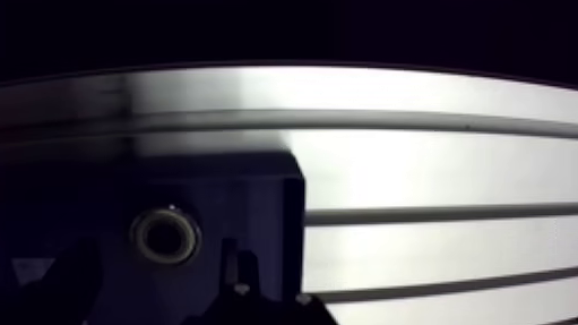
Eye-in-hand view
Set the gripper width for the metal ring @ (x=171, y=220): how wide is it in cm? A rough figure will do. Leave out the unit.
3
